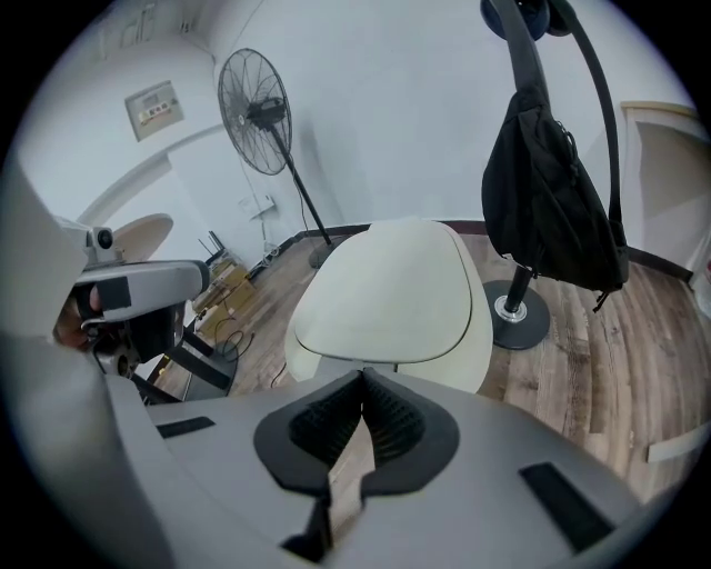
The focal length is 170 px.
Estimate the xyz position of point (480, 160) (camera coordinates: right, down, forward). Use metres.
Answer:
(0.587, -0.604, 0.593)

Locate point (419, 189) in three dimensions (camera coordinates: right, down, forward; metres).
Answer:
(0.357, -0.568, 0.881)

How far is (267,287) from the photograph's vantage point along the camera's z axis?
1306mm

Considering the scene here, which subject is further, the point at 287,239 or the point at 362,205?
the point at 287,239

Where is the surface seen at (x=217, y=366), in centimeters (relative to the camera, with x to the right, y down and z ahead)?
(-86.5, 49.2, 79.3)

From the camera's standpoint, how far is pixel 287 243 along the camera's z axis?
184.8 cm

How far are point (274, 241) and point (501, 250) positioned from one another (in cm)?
195.1

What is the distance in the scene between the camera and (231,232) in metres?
1.374

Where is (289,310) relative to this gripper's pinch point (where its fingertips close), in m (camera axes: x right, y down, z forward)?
(-0.407, 0.095, 0.854)

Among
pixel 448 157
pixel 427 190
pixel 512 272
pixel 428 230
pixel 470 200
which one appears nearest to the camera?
pixel 428 230

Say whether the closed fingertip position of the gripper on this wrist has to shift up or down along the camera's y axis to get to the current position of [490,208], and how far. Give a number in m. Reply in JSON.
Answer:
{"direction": "up", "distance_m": 0.195}

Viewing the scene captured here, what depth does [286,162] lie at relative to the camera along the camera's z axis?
845mm

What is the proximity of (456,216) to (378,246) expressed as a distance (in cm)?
89.4

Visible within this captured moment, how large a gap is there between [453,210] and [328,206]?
0.998 meters

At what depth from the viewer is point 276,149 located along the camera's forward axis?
80.5 cm

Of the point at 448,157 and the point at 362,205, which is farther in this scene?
the point at 362,205

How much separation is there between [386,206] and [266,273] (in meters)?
1.260

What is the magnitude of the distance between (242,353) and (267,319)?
0.253m

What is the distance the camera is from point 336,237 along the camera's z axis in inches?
59.28

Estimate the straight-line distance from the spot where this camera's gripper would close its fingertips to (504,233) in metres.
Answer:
0.344

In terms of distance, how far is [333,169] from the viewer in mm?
1080

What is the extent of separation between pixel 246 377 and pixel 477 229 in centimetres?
147.1

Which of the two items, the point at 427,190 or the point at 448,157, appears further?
the point at 427,190

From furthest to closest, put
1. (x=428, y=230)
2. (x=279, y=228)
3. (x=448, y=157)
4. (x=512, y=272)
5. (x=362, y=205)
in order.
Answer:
1. (x=279, y=228)
2. (x=362, y=205)
3. (x=448, y=157)
4. (x=512, y=272)
5. (x=428, y=230)

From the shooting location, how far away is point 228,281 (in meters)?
1.262

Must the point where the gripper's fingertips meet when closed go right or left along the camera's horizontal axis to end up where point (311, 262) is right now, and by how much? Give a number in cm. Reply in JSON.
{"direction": "left", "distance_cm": 35.5}

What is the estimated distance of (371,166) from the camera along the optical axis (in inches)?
36.62
